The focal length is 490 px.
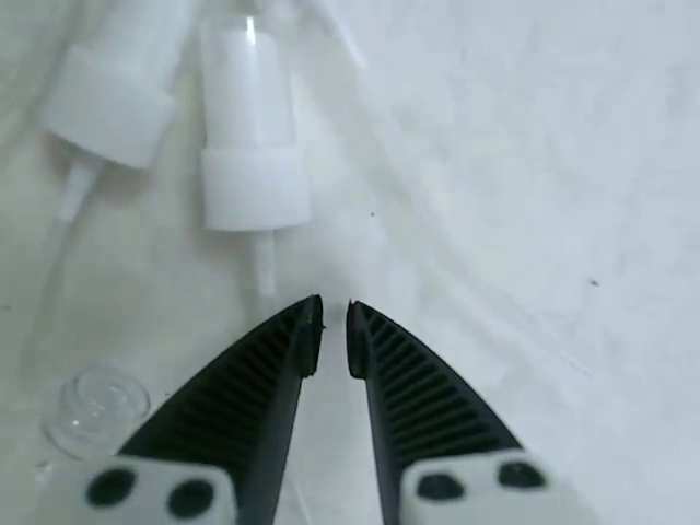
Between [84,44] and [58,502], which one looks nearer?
[58,502]

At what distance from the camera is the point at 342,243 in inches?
5.12

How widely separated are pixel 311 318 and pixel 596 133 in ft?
0.280

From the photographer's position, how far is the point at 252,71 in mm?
111

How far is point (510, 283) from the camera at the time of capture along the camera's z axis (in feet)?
0.436

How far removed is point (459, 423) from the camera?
0.302 feet

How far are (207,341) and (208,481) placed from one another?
2.49 inches

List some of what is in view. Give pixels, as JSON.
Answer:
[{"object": "small clear cap", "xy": [96, 407]}]

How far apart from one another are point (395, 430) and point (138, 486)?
43mm

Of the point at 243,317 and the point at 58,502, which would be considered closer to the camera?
the point at 58,502

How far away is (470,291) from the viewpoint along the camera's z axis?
13.3cm

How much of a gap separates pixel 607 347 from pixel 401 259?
0.064 metres

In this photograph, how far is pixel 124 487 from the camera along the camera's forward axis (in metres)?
0.073

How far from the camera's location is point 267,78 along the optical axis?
113 millimetres

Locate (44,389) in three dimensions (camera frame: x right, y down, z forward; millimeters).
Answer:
(-85, 34, 134)

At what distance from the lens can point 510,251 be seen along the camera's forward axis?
0.429ft

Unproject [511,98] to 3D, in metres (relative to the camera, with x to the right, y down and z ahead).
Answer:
(0.038, -0.041, 0.123)
